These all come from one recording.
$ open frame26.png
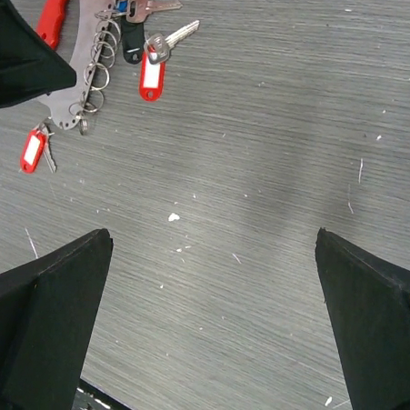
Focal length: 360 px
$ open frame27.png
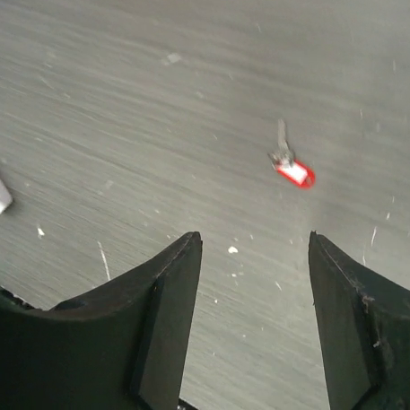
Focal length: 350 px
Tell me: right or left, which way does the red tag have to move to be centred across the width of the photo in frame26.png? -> Right.
